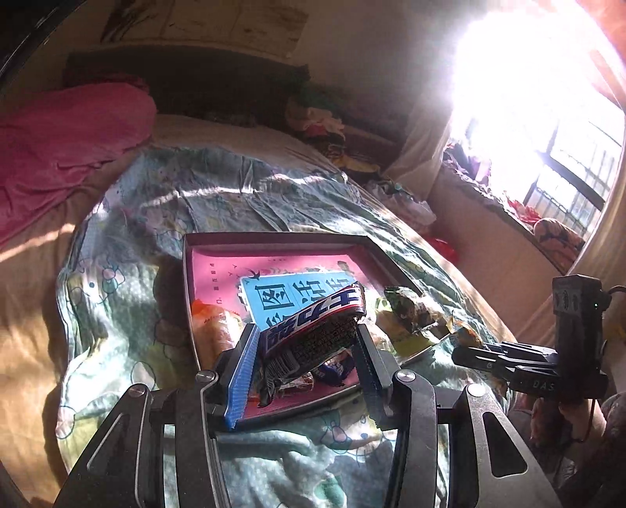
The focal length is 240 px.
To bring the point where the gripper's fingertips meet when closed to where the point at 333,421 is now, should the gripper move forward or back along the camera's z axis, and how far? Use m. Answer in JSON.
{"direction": "forward", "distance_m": 0.051}

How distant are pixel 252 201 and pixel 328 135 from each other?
4.435 ft

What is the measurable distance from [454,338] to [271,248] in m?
0.264

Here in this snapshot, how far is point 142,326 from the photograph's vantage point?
18.8 centimetres

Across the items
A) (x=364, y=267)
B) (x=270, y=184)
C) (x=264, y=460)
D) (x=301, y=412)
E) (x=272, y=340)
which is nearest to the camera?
(x=272, y=340)

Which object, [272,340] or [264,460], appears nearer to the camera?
[272,340]

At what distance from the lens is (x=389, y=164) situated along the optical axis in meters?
1.799

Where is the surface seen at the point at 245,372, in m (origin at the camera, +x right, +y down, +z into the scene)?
(-0.025, 0.042, 0.088)

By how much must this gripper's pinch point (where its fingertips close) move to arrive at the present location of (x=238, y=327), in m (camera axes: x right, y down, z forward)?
(-0.062, 0.018, 0.074)

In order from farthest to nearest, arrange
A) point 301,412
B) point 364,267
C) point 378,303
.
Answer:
point 364,267
point 378,303
point 301,412

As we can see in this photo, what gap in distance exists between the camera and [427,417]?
55 millimetres

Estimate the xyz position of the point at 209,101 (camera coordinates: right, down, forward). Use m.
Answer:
(-0.751, -1.274, 1.406)

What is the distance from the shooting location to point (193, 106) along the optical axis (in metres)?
1.373

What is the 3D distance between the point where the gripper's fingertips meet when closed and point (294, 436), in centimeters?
9.7

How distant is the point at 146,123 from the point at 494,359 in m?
1.075

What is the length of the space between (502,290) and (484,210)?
57.7 centimetres

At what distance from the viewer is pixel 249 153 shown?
82.0 cm

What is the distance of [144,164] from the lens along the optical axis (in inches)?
16.60

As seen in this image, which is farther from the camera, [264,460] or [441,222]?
[441,222]

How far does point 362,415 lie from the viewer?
0.196 metres

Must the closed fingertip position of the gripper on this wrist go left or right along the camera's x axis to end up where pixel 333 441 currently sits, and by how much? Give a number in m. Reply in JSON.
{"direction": "right", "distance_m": 0.022}

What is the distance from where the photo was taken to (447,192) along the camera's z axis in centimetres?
160.5

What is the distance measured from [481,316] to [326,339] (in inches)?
18.83

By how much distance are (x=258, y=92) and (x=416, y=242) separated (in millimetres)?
1772

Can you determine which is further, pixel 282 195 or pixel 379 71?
pixel 379 71

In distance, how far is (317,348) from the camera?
10.4 centimetres

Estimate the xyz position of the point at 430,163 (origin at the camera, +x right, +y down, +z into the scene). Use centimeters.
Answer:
(95.0, -80.7, 157.6)
